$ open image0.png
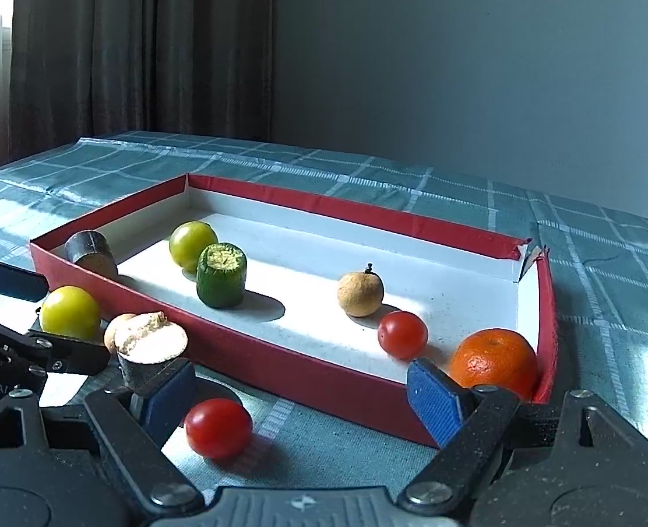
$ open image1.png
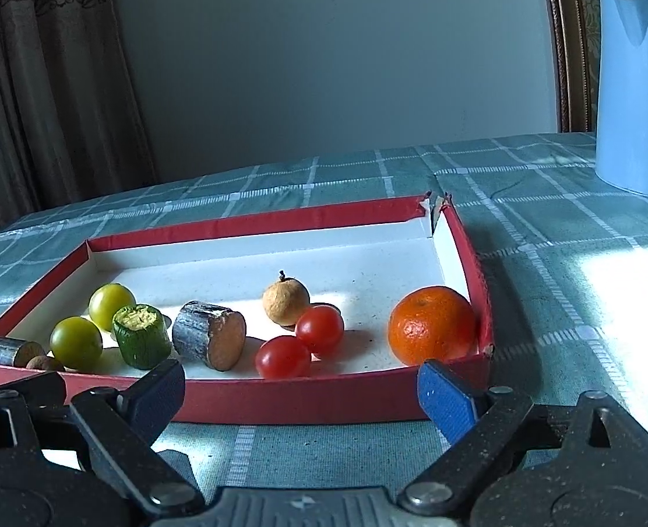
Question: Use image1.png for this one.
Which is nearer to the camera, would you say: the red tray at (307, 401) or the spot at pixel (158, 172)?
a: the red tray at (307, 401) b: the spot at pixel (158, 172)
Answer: a

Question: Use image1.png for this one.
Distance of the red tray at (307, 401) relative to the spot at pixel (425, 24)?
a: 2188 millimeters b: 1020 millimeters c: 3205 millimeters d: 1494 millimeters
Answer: b

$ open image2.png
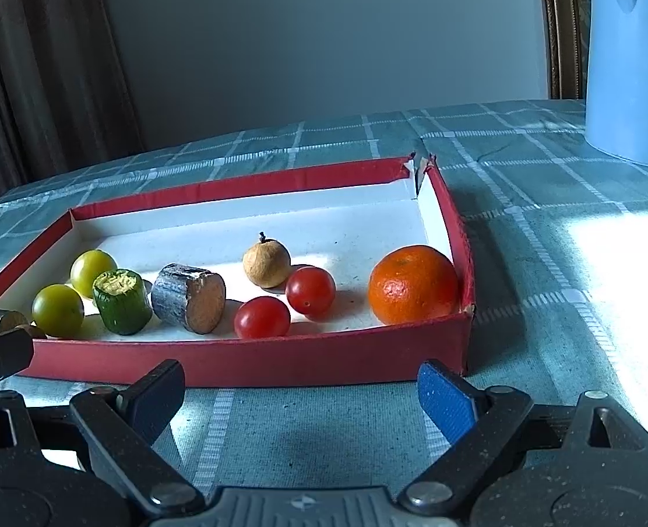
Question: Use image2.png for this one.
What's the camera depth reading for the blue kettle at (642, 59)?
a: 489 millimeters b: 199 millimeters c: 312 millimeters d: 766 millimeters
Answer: c

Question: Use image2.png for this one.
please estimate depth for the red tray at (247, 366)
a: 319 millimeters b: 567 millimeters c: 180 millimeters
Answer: c

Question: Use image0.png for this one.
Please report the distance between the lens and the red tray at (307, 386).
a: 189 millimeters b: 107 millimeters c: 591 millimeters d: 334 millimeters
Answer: a

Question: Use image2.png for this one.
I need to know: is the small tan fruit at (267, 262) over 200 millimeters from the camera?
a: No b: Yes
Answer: b

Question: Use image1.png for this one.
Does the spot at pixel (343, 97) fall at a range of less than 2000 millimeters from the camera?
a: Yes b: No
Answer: a

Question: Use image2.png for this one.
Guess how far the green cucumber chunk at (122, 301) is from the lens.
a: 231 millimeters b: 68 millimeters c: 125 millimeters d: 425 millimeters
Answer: a

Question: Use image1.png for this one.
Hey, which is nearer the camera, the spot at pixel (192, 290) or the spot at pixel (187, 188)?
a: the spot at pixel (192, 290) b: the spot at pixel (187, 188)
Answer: a

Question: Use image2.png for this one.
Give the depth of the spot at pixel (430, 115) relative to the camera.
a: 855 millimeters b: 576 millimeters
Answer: b

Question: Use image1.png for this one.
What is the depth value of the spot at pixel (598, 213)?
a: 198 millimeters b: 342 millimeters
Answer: b

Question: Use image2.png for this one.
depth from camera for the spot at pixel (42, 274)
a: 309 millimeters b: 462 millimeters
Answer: a

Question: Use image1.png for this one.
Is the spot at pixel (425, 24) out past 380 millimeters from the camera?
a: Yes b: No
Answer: a

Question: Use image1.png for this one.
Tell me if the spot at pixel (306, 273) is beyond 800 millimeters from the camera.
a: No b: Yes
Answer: a

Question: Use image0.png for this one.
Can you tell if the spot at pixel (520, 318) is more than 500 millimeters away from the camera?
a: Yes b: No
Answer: b

